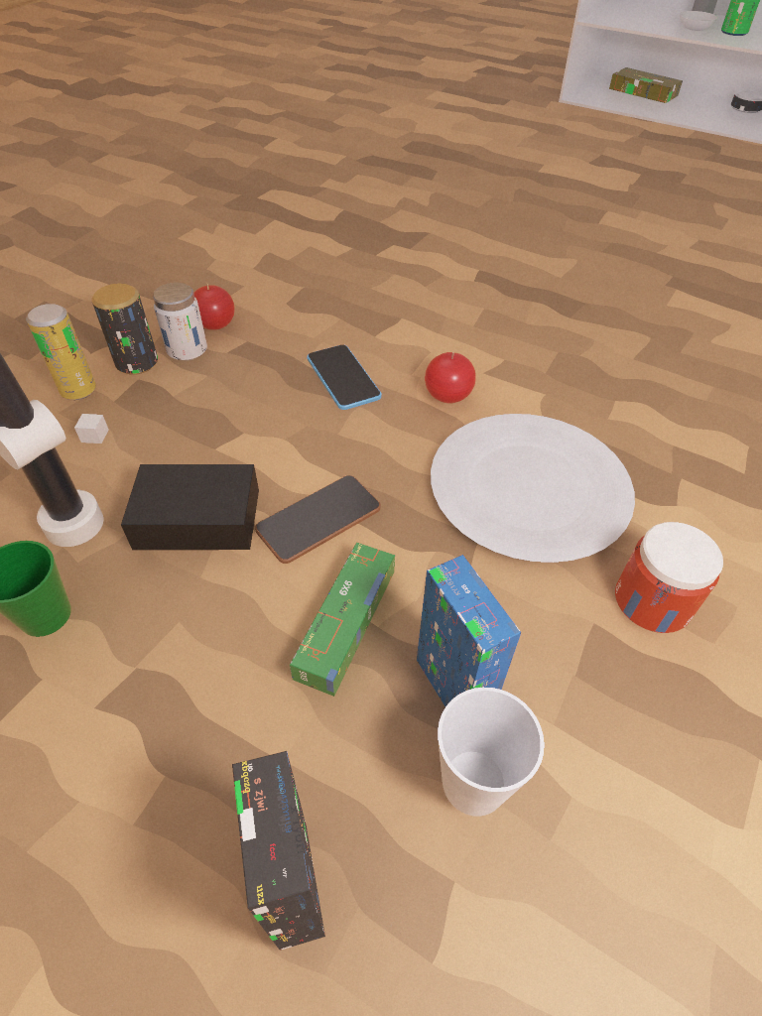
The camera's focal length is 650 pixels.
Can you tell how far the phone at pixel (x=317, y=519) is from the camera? 81.9 cm.
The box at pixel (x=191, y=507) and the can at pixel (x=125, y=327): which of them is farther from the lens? The can.
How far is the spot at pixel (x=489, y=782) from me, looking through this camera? 61.7 cm.
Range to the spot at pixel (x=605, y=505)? 83.8 cm.
